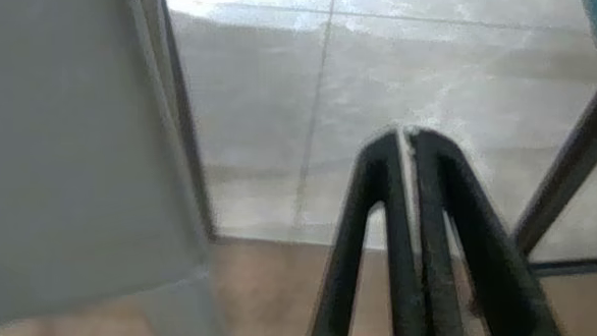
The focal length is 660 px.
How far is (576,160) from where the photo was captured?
616 mm

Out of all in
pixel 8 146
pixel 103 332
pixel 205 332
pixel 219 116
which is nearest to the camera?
pixel 8 146

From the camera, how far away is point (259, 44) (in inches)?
52.44

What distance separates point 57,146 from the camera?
0.269 meters

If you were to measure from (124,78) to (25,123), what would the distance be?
0.040 m

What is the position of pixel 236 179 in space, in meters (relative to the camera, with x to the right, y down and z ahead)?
(-0.099, 0.021, 1.104)

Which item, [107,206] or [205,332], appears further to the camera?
[205,332]

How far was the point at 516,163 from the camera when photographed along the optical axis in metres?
1.108

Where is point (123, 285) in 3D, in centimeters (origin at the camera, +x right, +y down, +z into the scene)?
(-9.1, 6.3, 35.7)

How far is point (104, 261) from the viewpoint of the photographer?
33.6 cm

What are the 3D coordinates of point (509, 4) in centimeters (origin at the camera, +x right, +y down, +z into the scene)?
(45.9, -35.3, 140.3)

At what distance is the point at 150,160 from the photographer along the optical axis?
0.290 meters

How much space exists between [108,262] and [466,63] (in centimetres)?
106.4

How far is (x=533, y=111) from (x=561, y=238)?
287 millimetres

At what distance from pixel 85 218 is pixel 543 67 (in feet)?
3.742

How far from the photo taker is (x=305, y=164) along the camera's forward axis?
1120 mm

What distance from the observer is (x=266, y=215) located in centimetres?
105.4

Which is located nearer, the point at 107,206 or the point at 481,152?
the point at 107,206

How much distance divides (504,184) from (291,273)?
1.268 ft

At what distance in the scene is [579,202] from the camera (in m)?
1.049

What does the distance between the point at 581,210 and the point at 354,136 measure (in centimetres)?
39.9

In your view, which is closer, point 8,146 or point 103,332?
point 8,146

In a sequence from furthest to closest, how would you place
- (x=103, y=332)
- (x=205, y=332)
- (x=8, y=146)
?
(x=103, y=332) > (x=205, y=332) > (x=8, y=146)
